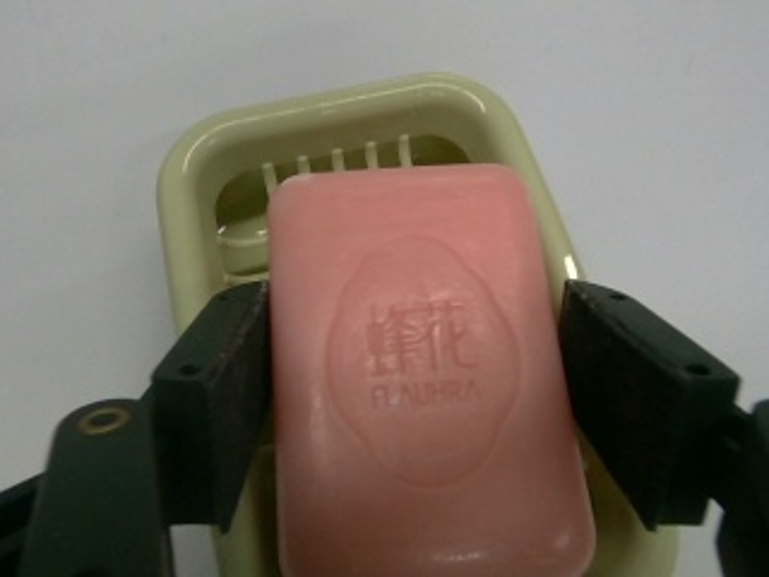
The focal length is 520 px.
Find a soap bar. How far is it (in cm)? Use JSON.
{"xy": [428, 361], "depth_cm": 7.6}
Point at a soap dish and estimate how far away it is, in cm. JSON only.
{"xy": [200, 181], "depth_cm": 11.7}
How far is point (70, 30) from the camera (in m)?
0.162
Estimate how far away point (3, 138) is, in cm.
15.0
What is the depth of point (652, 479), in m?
0.070
